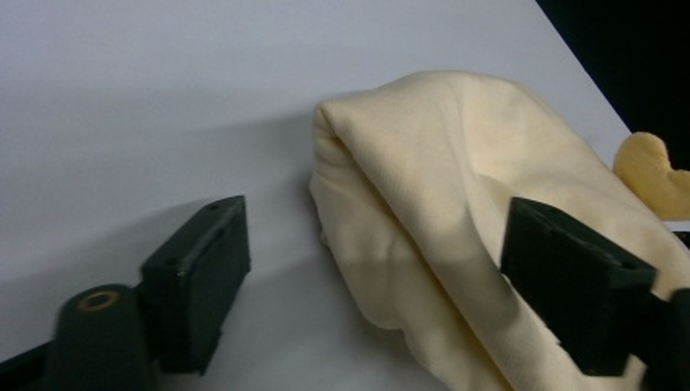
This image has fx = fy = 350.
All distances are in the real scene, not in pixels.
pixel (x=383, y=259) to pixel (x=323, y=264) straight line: 0.029 metres
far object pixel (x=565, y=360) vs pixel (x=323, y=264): pixel (x=323, y=264)
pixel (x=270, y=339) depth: 0.100 metres
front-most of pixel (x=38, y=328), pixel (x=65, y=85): pixel (x=38, y=328)
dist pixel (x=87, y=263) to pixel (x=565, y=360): 0.119 metres
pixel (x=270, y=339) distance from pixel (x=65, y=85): 0.094 metres
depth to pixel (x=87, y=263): 0.085 metres
